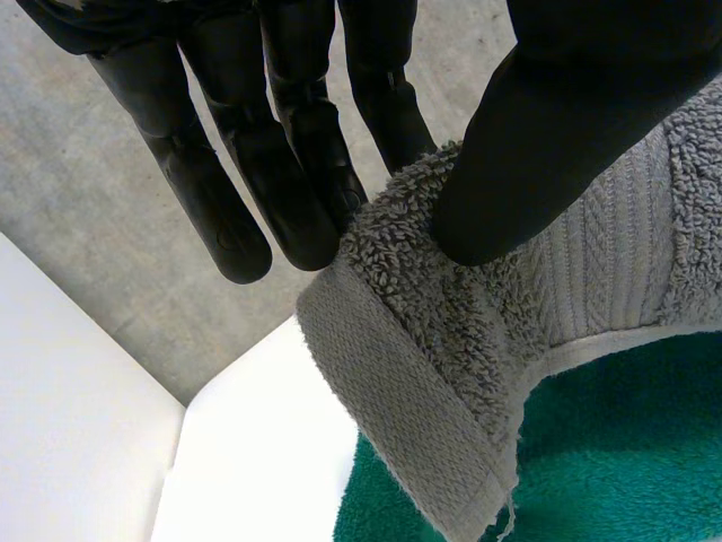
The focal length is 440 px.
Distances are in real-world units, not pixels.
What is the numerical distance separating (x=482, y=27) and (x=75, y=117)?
1.839ft

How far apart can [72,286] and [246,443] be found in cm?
33.5

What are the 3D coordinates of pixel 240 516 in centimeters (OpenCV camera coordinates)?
(-9.2, 18.4, 33.5)

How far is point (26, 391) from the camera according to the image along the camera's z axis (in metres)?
0.412

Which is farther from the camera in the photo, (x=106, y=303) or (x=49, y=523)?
(x=106, y=303)

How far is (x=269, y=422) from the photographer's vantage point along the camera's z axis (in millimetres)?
430

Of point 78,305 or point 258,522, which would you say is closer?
point 258,522

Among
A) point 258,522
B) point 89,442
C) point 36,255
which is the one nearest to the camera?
point 258,522

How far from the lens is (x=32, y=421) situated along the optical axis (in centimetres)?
39.0

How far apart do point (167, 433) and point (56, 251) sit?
0.880ft

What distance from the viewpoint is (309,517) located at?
29.0 cm

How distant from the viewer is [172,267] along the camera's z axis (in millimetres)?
598

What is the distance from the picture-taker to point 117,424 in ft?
1.559

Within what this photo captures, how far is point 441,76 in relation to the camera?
64.2cm

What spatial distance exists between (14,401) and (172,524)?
18.0 centimetres

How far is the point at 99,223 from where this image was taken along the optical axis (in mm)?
562

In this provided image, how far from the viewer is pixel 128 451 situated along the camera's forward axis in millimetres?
455

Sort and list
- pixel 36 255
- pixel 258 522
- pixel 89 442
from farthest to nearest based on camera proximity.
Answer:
1. pixel 36 255
2. pixel 89 442
3. pixel 258 522

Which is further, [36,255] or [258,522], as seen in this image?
[36,255]

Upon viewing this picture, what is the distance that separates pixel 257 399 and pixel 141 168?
327 mm

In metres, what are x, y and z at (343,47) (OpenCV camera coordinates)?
(-0.025, -0.305, 0.593)

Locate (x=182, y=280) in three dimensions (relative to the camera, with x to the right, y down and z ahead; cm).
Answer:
(-24.6, 0.8, 60.5)

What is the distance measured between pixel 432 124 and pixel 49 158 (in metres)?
0.506
